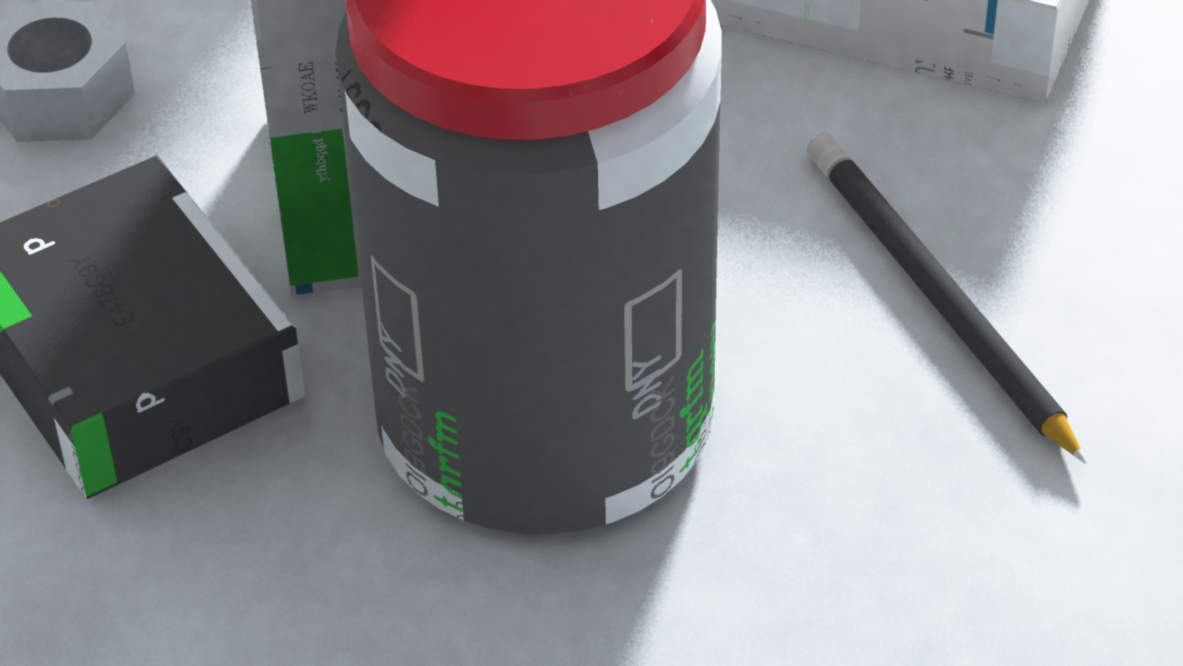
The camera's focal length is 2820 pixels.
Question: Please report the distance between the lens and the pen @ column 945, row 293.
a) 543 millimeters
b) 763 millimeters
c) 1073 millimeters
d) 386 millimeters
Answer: b

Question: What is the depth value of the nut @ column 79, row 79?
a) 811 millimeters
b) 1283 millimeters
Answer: a

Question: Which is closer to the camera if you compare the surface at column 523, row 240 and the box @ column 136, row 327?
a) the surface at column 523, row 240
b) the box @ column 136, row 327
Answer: a

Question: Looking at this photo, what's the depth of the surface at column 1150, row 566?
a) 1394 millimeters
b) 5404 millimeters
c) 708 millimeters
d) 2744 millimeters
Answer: c

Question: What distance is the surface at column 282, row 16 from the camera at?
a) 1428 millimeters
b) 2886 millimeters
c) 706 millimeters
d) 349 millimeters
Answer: c

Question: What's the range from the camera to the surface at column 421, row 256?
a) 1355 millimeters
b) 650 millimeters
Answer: b

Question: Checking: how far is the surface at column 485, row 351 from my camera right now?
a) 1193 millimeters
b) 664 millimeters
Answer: b

